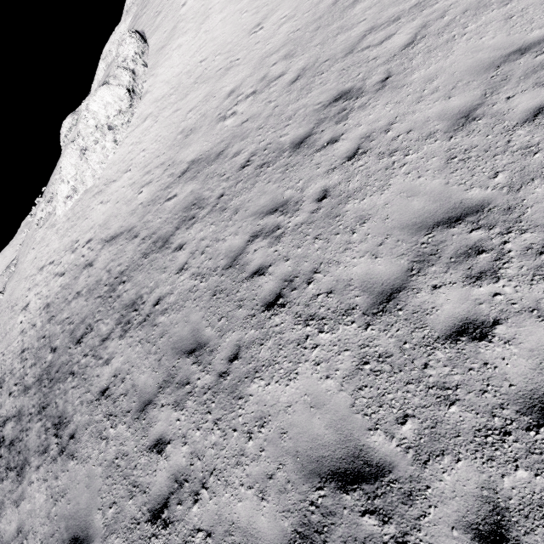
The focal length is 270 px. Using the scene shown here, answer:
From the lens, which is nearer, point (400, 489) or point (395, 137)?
point (400, 489)

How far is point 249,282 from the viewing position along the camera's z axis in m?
6.44

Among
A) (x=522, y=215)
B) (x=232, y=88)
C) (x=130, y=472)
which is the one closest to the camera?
(x=522, y=215)

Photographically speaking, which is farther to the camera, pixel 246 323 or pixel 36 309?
pixel 36 309

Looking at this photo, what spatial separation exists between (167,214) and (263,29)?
10800 mm

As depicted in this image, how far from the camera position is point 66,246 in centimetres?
1894

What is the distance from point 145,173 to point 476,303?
639 inches

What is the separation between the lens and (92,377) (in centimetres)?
845

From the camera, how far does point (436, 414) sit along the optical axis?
3.31 meters

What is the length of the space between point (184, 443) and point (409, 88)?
9.37 m

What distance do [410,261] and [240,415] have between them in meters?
3.89

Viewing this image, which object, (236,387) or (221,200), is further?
(221,200)

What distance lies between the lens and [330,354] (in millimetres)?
4418

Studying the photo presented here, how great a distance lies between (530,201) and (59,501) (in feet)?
36.4

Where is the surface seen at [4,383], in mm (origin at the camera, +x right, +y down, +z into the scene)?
(-14335, 5994, 14586)

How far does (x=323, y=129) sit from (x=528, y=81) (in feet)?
14.3

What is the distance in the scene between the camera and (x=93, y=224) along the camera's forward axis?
17.2 meters

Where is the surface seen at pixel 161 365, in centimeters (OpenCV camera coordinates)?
(-274, 230, 673)

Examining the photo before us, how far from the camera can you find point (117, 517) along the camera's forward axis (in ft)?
16.8

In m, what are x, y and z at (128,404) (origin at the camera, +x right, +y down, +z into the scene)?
(-3.53, 3.25, 6.70)

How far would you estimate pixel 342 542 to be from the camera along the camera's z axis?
316cm

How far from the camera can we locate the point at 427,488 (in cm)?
301

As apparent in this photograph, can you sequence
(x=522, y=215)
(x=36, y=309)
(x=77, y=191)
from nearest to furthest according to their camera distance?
(x=522, y=215) → (x=36, y=309) → (x=77, y=191)
